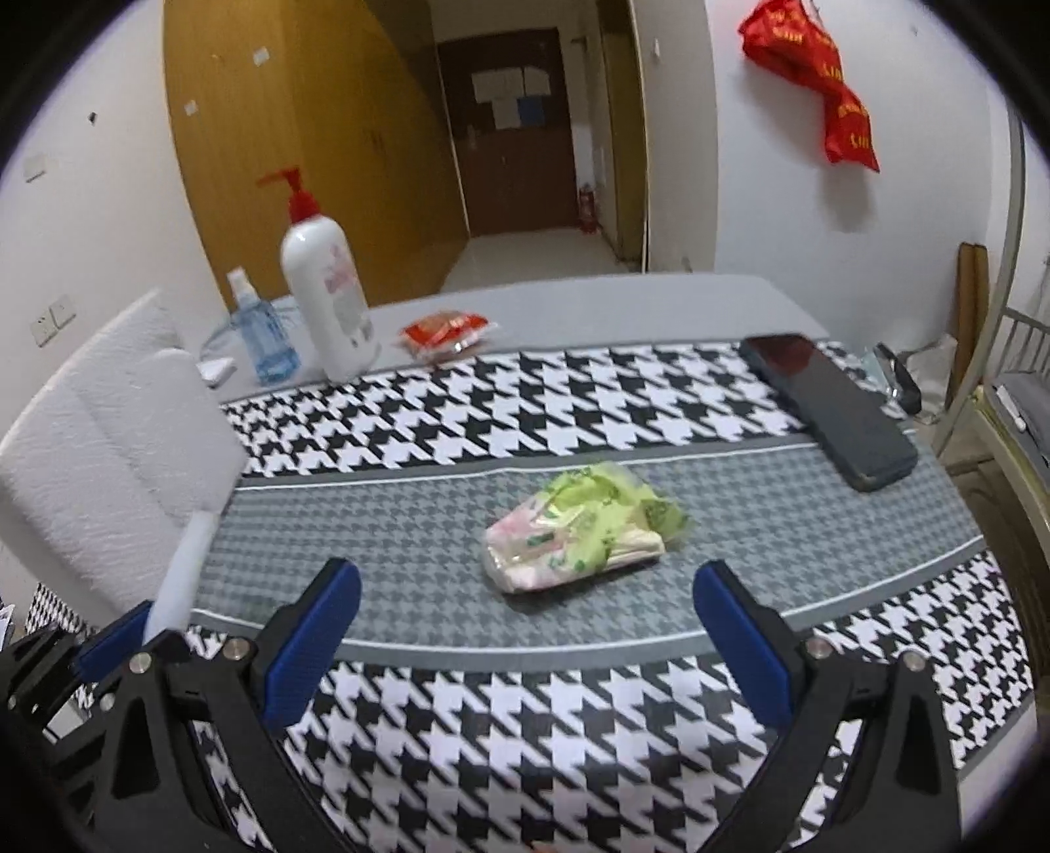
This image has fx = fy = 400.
> Which is nearer in depth, the green-and-pink plastic packet at x=578, y=528 or the red packet at x=445, y=328?
the green-and-pink plastic packet
> Guess the length of the green-and-pink plastic packet at x=578, y=528.
8.4cm
> Which object has the greater depth, the small blue spray bottle at x=262, y=334 or the white pump bottle at x=324, y=308?
the small blue spray bottle
> From the camera, how far is the dark phone?
21.9cm
> In the actual world, the red packet at x=445, y=328 is how far from the green-and-pink plastic packet at x=578, y=528?
22.9cm
